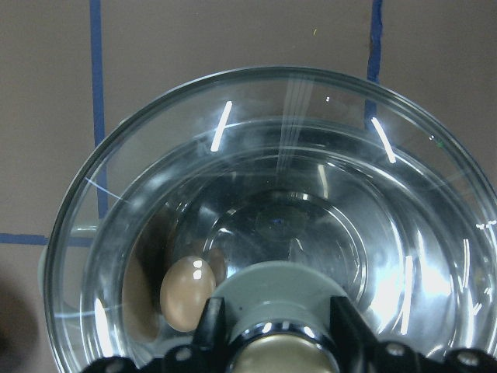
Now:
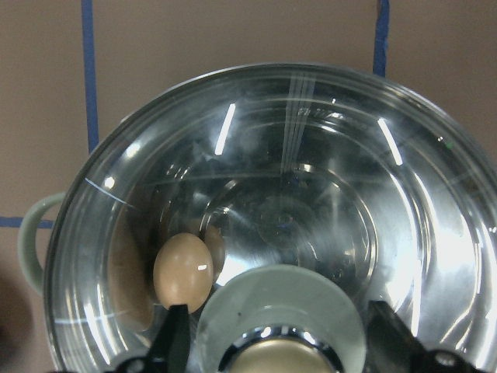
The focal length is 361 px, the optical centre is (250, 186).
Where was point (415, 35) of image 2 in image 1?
[401, 68]
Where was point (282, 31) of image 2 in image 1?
[279, 63]
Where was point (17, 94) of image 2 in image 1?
[24, 117]
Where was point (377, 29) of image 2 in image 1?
[367, 62]
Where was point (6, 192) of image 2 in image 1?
[13, 210]
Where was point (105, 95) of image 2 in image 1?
[110, 119]
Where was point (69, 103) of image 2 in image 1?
[75, 127]
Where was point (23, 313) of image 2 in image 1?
[30, 326]
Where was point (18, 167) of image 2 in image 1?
[25, 187]
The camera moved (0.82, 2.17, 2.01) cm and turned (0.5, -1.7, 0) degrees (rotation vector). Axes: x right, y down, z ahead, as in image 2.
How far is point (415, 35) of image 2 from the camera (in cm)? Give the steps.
In image 1: (401, 68)
Lens distortion: small
Without the rotation = (401, 68) rotated by (-0.5, 1.7, 0) degrees = (413, 70)
Shift in y = 70 - 35 = 35 px
Pixels from centre = 70 - 186 = -116 px
Depth = (focal length * move down - pixels from centre * move ahead) / shift = (361 * 2.17 - (-116) * 2.01) / 35 = (783.37 - (-233.16)) / 35 = 1016.53 / 35 = 29.0 cm
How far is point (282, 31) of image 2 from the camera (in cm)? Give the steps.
In image 1: (279, 63)
Lens distortion: small
Without the rotation = (279, 63) rotated by (-0.5, 1.7, 0) degrees = (290, 66)
Shift in y = 66 - 31 = 35 px
Pixels from centre = 66 - 186 = -120 px
Depth = (focal length * move down - pixels from centre * move ahead) / shift = (361 * 2.17 - (-120) * 2.01) / 35 = (783.37 - (-241.2)) / 35 = 1024.57 / 35 = 29.3 cm
